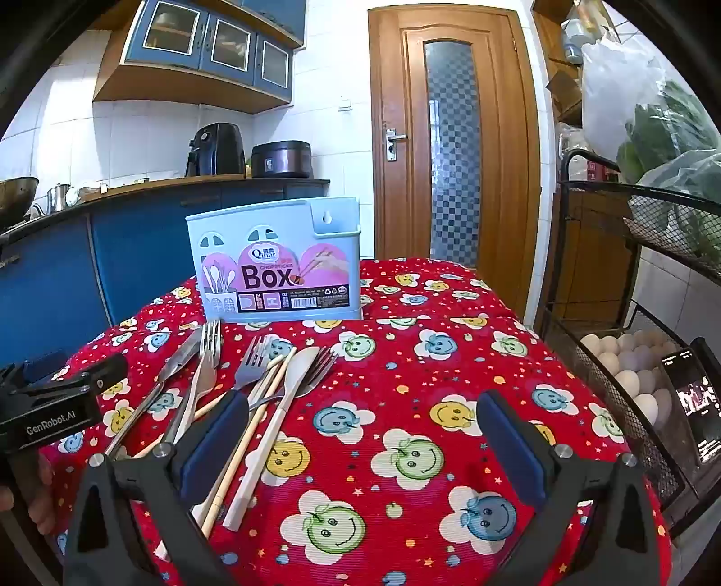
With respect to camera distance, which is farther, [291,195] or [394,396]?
[291,195]

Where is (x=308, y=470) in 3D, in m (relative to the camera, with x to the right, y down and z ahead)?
(-0.029, 0.086, 0.132)

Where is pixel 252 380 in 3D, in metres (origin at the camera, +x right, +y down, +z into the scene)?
(-0.086, 0.053, 0.202)

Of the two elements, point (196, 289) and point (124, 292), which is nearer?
point (196, 289)

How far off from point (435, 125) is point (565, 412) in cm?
142.1

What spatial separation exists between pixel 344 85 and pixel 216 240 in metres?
1.490

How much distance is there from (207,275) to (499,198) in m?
1.356

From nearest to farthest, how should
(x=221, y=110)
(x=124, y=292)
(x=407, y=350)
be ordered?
(x=407, y=350), (x=124, y=292), (x=221, y=110)

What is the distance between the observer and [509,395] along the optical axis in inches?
6.60

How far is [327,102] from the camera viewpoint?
4.002 ft

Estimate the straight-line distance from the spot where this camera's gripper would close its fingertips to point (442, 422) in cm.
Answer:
6.5

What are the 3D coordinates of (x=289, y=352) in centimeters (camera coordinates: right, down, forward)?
(-6.5, 3.6, 24.4)

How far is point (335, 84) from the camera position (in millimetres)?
1159

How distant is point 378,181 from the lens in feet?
4.333

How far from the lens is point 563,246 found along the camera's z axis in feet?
1.165

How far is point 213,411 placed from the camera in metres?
0.084

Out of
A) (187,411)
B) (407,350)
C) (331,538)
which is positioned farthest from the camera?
(407,350)

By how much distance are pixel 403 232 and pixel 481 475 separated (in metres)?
1.380

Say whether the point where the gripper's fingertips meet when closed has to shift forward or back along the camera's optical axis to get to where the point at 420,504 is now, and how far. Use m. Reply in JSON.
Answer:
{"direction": "back", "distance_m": 0.020}

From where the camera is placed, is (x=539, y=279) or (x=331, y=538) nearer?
(x=331, y=538)

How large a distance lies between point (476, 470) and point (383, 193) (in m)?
1.409

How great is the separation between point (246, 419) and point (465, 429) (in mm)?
124

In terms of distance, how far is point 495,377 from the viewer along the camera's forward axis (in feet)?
0.623

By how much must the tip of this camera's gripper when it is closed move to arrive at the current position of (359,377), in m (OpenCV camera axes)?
(-0.003, 0.013, 0.080)

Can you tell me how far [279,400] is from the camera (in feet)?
0.617

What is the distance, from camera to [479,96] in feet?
3.195

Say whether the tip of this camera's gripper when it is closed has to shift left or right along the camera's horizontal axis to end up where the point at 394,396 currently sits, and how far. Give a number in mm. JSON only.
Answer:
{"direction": "right", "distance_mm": 22}
